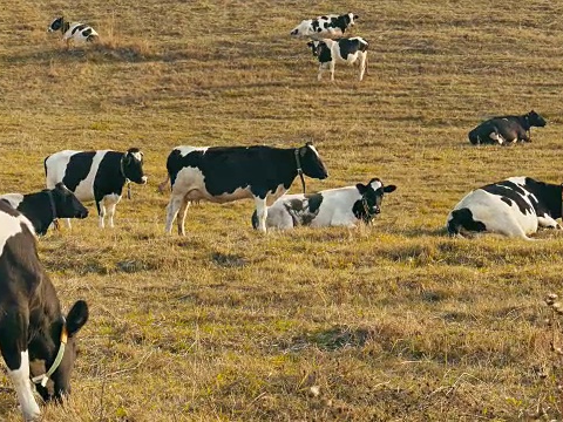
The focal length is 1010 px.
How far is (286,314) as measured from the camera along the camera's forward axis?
1002 cm

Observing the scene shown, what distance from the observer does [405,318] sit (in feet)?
31.2

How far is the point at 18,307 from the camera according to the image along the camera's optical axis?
659 centimetres

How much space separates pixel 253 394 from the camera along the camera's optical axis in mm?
7291

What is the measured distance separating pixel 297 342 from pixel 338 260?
152 inches

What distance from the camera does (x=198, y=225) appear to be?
1942 cm

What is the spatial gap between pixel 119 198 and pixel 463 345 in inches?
505

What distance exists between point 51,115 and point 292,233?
2236 centimetres

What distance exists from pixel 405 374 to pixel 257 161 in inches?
413

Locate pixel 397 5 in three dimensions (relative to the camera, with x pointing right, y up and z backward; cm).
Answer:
(579, 1032, -5069)

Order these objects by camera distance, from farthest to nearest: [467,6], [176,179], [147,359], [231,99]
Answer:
1. [467,6]
2. [231,99]
3. [176,179]
4. [147,359]

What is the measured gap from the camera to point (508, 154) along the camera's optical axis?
28.8 m

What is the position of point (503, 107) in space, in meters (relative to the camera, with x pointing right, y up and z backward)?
(7.85, 3.66, -35.74)

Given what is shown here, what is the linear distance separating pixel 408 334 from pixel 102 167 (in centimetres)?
1276

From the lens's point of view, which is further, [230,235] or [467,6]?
[467,6]

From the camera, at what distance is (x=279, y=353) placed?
8.65 m

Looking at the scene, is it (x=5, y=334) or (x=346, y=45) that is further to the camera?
(x=346, y=45)

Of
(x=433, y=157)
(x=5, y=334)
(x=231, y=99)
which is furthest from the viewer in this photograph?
(x=231, y=99)

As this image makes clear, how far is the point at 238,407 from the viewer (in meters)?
7.08

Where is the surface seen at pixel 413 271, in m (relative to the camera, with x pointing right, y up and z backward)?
(1.55, -0.71, -11.88)

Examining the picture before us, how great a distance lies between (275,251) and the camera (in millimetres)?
13250

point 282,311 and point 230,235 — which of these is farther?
point 230,235

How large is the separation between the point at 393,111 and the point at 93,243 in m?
22.8
